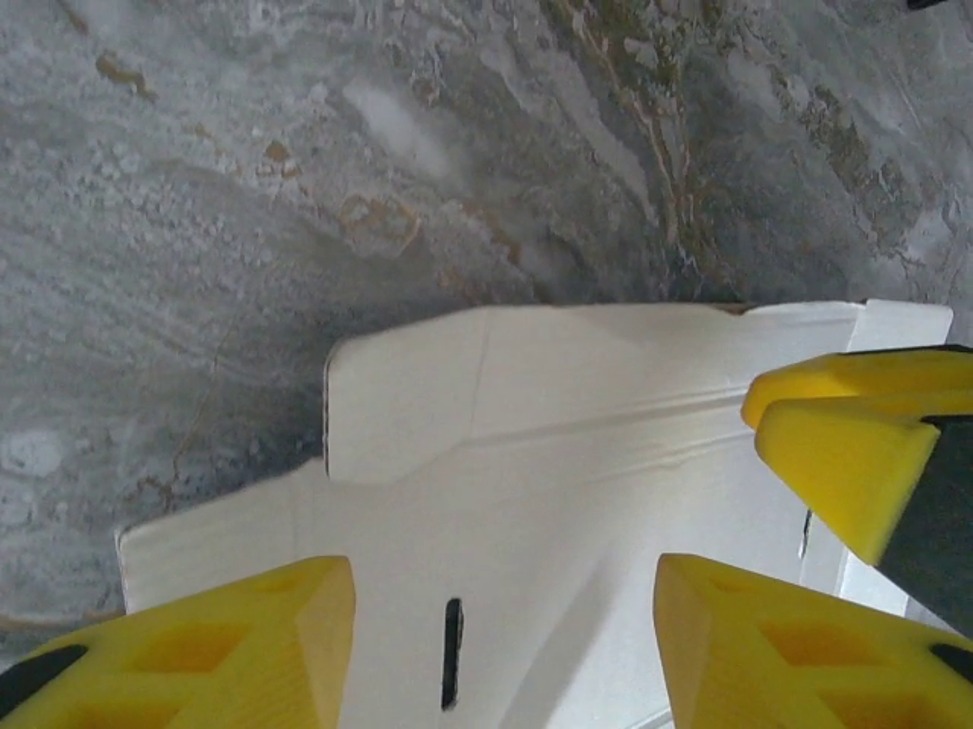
<question>Check whether the end effector's approach axis comes within 0.6 inches of the thin cardboard paper box seen at (522,454).</question>
<answer>no</answer>
